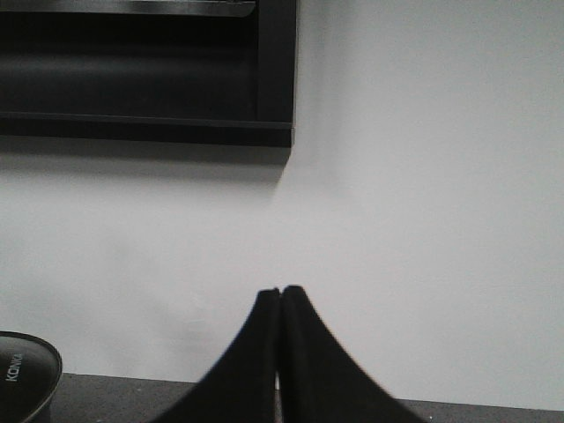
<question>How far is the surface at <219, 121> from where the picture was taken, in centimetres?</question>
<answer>Around 42.6 centimetres.</answer>
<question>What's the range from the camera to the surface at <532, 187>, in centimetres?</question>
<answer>Around 50.5 centimetres.</answer>
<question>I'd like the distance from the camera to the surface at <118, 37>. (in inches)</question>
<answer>Around 17.7 inches.</answer>
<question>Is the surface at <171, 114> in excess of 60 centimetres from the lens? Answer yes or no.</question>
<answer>No.</answer>
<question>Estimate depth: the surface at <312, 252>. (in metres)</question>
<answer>Around 0.522 metres.</answer>
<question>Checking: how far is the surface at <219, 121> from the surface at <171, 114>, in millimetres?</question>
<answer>Around 64 millimetres.</answer>
